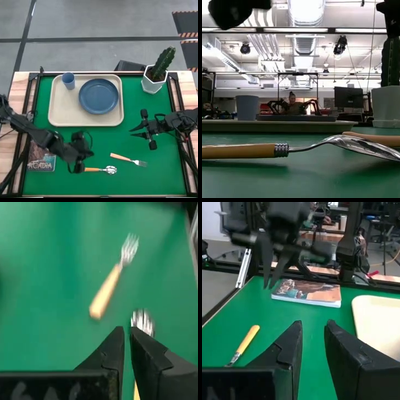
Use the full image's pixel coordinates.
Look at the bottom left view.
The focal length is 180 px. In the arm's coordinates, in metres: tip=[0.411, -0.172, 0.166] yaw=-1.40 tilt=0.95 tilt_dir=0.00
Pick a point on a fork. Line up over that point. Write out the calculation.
Fork: pixel (112, 284)
Spot straight below the gripper: (89, 381)
Gap right in the image ≈ 0.028 m
Gap up in the image ≈ 0.165 m
Image right, in the arm's axes = (cos(yaw), sin(yaw)) = (cos(-1.40), sin(-1.40)) = (0.170, -0.985)
Image up, in the arm's axes = (-sin(yaw), cos(yaw)) = (0.985, 0.170)
Move = gap right · image right + gap up · image up = 0.028 · (0.170, -0.985) + 0.165 · (0.985, 0.170) = (0.167, 0.000) m
New position = tip + move = (0.411, -0.172) + (0.167, 0.000) = (0.578, -0.172) m
Length of the move = √(0.167² + 0.000²) = 0.167 m
Lined up before moving (within 0.02 m)? 0.167 ≥ 0.02, so no
